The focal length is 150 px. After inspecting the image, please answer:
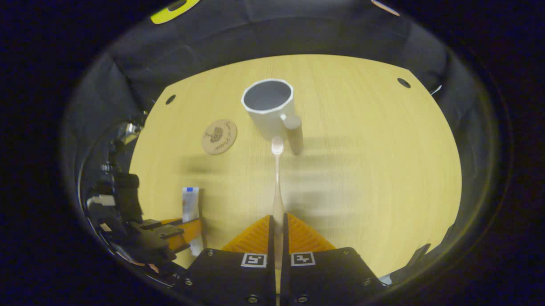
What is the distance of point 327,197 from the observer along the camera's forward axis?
8.63 inches

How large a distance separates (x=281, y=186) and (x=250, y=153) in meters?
0.10

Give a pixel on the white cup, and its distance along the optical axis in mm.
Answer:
[267,106], 252 mm

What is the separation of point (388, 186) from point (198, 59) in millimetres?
796

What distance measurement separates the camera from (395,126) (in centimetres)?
23.4

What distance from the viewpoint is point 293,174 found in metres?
0.25

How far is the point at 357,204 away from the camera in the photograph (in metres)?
0.20

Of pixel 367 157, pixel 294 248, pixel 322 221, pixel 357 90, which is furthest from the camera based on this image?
pixel 357 90

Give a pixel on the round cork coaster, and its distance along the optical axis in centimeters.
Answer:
(219,136), 30.6 centimeters

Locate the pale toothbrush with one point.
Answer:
[276,178]

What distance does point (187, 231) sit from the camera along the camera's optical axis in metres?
0.17

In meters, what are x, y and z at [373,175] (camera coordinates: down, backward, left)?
(0.046, -0.213, -0.185)

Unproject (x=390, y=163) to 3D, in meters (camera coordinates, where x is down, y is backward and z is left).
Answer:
(0.023, -0.211, -0.233)

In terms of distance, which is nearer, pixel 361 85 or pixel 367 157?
pixel 367 157

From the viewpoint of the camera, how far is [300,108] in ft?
0.98

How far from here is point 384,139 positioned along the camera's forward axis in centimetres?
23.2

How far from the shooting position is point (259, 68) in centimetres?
39.5

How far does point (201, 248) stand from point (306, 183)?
0.858ft

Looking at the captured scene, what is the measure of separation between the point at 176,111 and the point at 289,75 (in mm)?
388

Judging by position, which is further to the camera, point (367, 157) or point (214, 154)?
point (214, 154)
